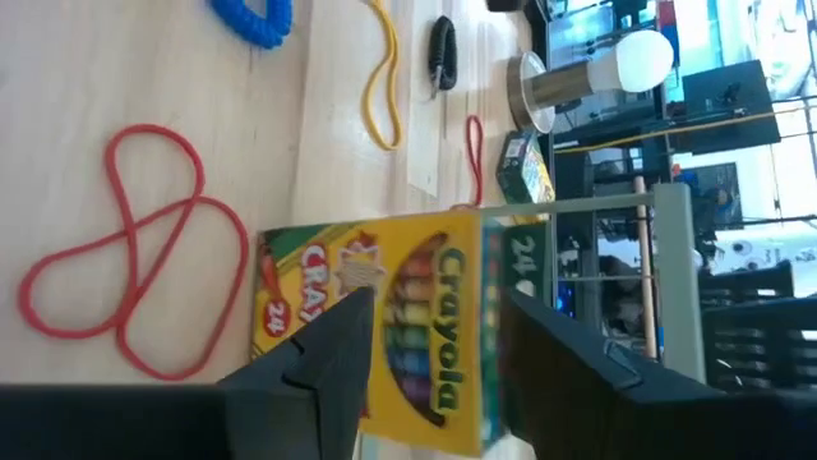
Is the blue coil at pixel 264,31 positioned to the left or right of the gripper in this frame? Hmm, left.
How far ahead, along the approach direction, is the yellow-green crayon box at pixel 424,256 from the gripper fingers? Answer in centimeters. Around 2.6 cm to go.
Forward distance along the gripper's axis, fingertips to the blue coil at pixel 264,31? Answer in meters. That'd be 0.101 m.
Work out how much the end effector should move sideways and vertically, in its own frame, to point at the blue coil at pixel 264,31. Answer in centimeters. It's 7.1 cm to the left and 7.5 cm up in the gripper's frame.
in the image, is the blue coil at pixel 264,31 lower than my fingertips No.
